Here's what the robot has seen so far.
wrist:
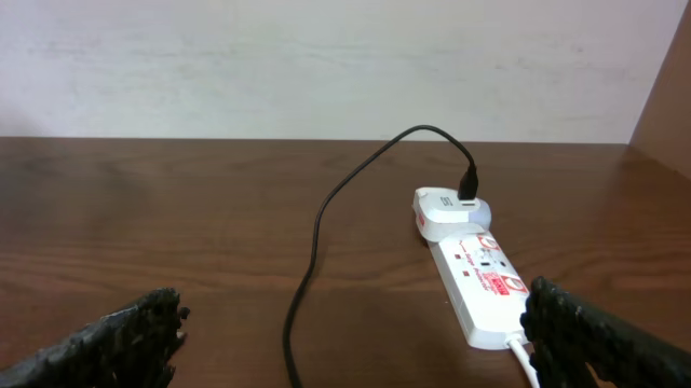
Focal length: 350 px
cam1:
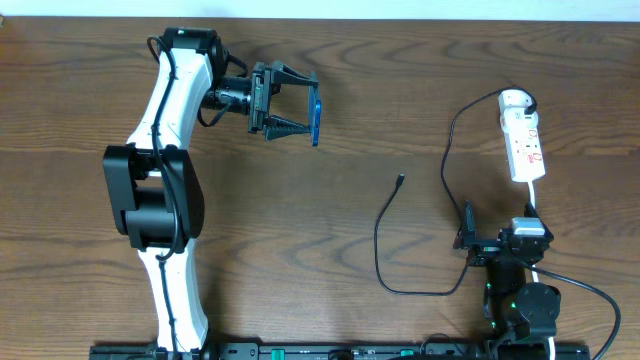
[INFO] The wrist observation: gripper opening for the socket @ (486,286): 63 millimeters
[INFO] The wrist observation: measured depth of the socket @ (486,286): 290 millimeters
